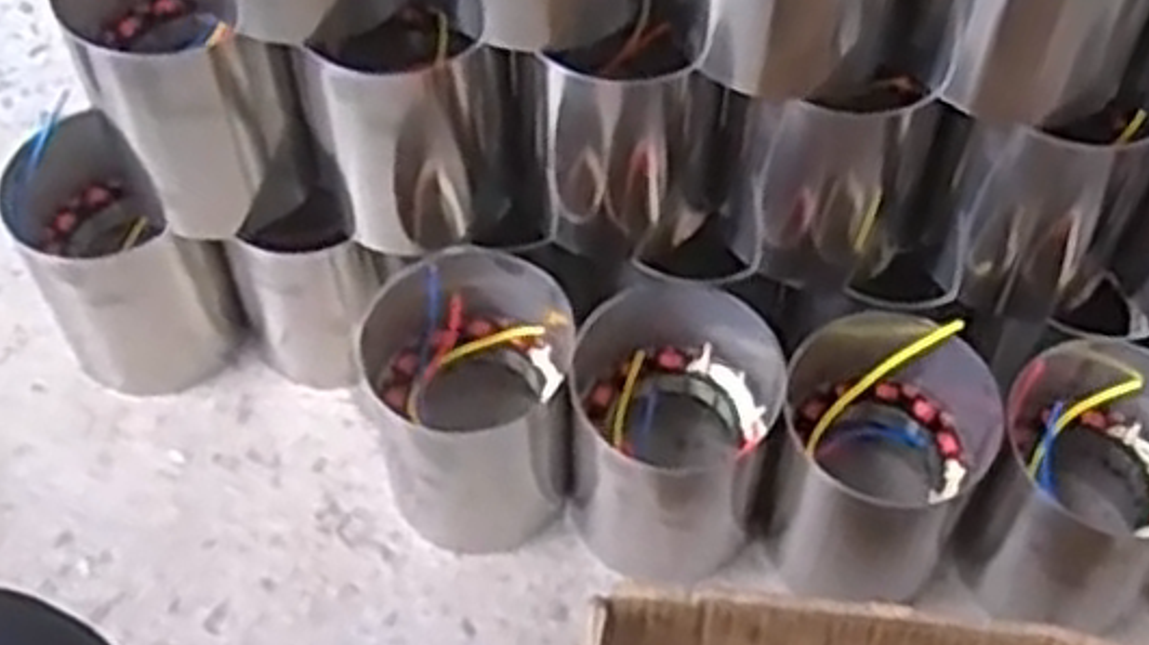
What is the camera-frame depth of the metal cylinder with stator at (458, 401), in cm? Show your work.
Edge pixels: (466, 246), (466, 556)
Real size across the line of sight ≈ 19.0 cm
Apparent size = 556 - 246 = 310 px
Focal length ≈ 1410 px
Depth = focal length * real size / apparent size = 1410 * 19.0 / 310 = 86.4 cm
